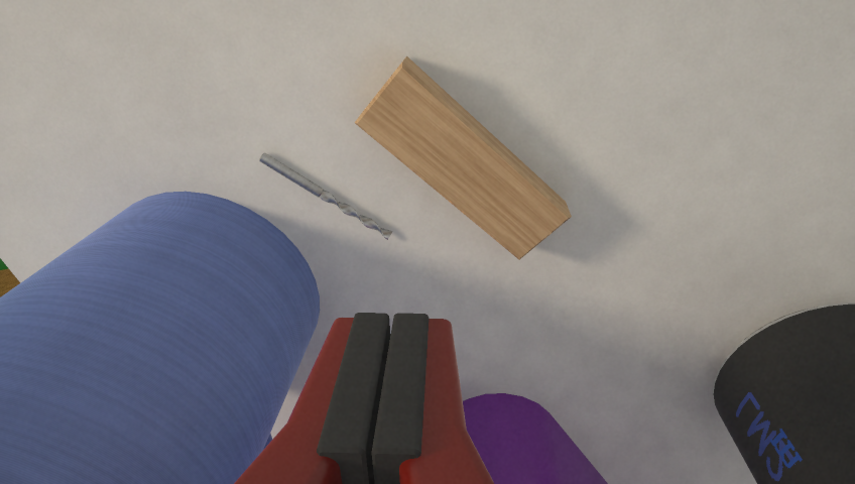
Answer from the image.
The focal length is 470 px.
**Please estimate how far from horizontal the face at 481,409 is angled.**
90°.

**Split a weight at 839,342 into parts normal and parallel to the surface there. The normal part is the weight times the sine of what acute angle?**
0°.

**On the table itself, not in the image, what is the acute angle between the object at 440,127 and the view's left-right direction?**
41°.

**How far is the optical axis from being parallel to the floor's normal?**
31°.

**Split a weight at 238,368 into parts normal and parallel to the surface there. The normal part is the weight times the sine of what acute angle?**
0°.

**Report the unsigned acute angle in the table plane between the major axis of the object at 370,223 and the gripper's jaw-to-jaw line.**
35°.

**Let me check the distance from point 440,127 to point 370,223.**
4.6 centimeters.

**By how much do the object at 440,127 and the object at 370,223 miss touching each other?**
2.7 centimeters.

